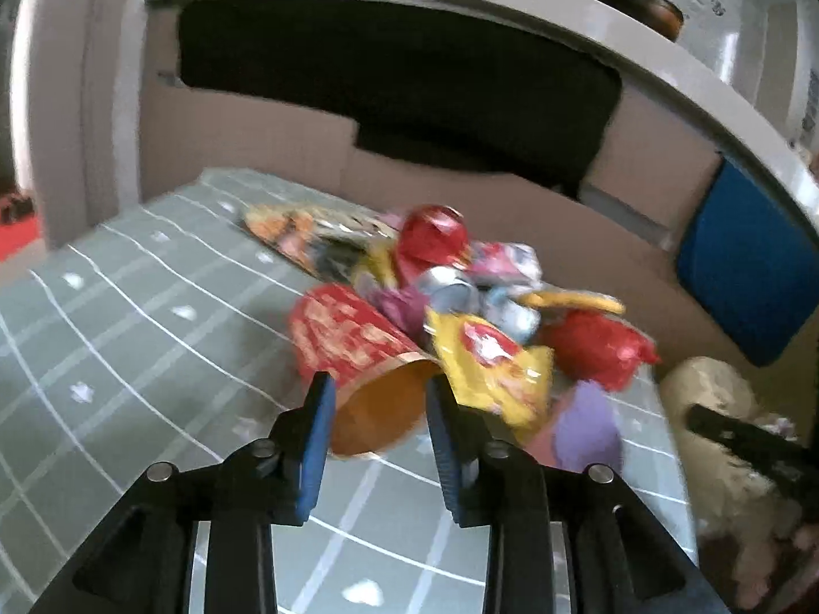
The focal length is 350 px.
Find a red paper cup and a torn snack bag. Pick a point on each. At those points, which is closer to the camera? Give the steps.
Red paper cup: at (340, 335), depth ≈ 16.0 cm
Torn snack bag: at (495, 376), depth ≈ 19.8 cm
Compare the depths: 16.0 < 19.8
Answer: red paper cup
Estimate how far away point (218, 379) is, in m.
0.19
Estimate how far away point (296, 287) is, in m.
0.28
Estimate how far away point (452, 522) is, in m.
0.15
